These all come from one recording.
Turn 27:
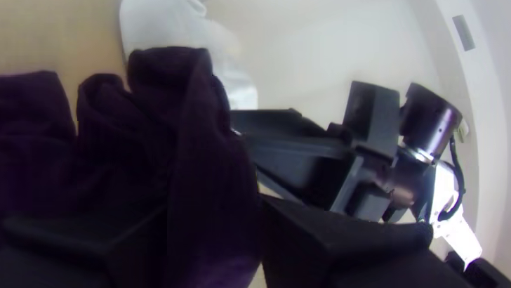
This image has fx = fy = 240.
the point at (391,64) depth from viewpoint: 1432 millimetres.
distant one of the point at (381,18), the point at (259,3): The point at (381,18).
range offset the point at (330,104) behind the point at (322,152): 1493 millimetres.
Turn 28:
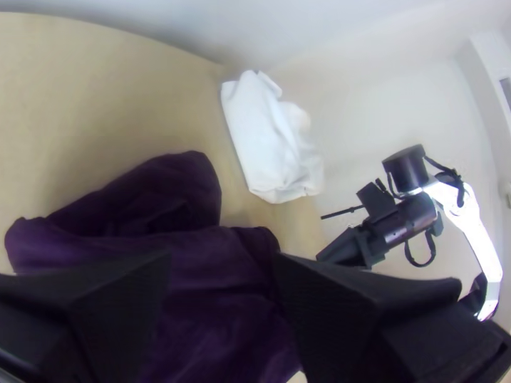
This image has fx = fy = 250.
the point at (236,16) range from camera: 538 millimetres.
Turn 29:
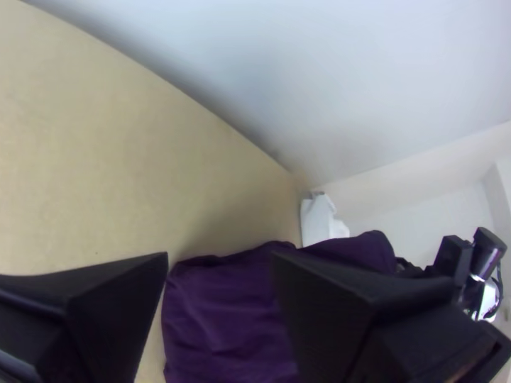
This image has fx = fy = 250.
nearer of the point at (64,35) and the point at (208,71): The point at (64,35).
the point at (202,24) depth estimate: 408 millimetres.
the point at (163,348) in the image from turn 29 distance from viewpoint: 198 millimetres.
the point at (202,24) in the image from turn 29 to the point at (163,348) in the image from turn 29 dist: 546 millimetres.
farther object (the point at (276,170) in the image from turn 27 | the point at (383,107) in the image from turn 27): The point at (383,107) in the image from turn 27.
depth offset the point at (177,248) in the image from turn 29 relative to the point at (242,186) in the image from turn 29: -158 millimetres.
